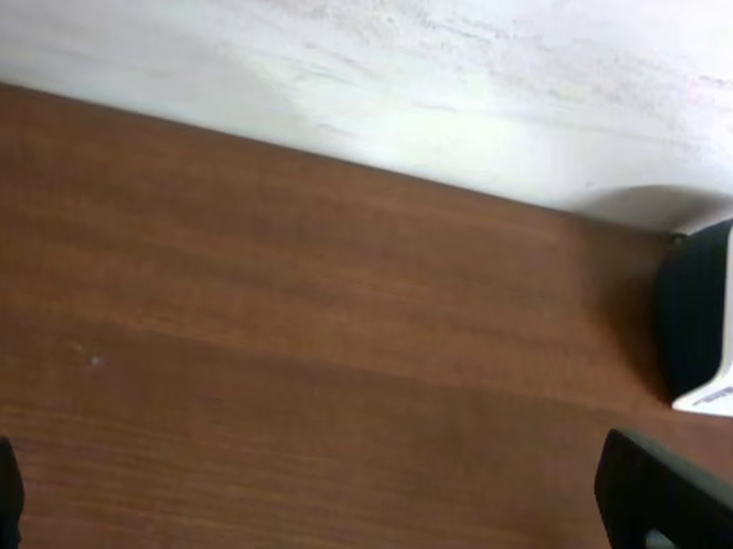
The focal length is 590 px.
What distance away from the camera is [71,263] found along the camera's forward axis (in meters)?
0.334

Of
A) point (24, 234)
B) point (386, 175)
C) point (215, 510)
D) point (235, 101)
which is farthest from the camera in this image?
point (386, 175)

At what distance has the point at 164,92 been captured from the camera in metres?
0.374

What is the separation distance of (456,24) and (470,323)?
191 mm

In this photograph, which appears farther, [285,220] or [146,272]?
[285,220]

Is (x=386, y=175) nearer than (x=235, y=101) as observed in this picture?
No

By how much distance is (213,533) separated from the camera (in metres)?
0.305

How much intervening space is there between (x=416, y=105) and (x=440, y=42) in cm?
5.3

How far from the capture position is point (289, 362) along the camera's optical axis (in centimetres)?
35.4

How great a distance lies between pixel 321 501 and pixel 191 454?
7.7 centimetres

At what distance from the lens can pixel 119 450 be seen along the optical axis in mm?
305

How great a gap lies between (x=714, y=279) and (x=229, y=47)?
1.113 feet

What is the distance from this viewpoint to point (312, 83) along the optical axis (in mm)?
361

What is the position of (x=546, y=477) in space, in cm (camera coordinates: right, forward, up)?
(11.1, 37.9, -12.7)

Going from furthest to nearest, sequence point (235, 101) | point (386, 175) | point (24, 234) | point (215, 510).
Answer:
point (386, 175) > point (235, 101) > point (24, 234) > point (215, 510)

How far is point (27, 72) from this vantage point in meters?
0.361

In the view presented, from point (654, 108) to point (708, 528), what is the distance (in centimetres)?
34.9

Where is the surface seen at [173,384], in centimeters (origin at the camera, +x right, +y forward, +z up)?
(-11.0, 32.7, -6.3)

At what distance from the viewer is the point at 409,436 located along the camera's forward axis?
1.182ft

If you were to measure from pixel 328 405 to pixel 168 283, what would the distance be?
12.2 cm

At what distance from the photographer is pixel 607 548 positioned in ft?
1.227

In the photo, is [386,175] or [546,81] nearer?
[546,81]

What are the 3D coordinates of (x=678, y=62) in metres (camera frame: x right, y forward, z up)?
(0.171, 0.335, 0.118)
